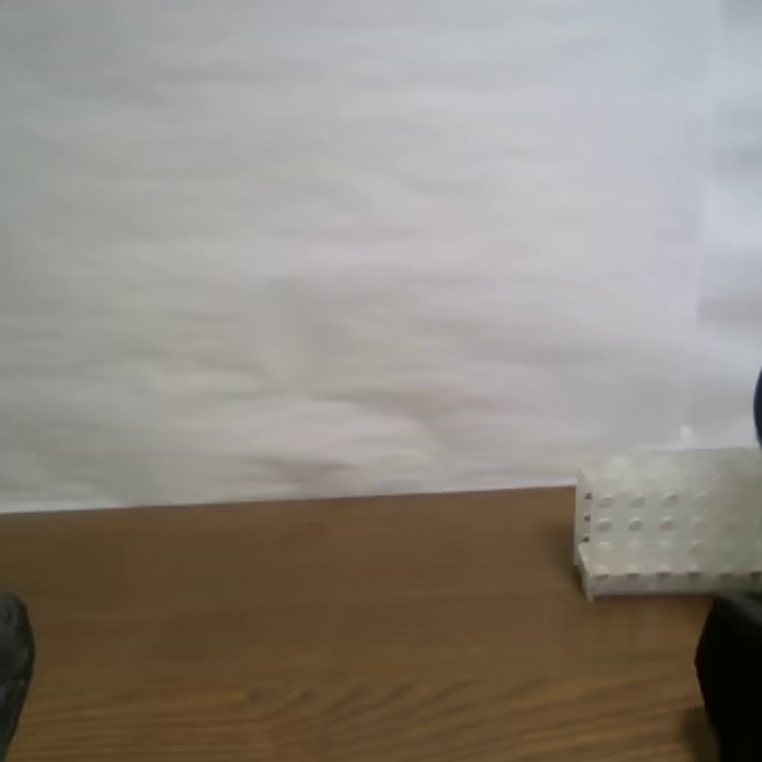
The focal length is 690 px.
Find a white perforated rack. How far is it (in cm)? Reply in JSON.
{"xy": [682, 530], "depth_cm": 48.9}
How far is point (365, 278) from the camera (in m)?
0.630
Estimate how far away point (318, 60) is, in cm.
57.7
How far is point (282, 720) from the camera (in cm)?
41.5
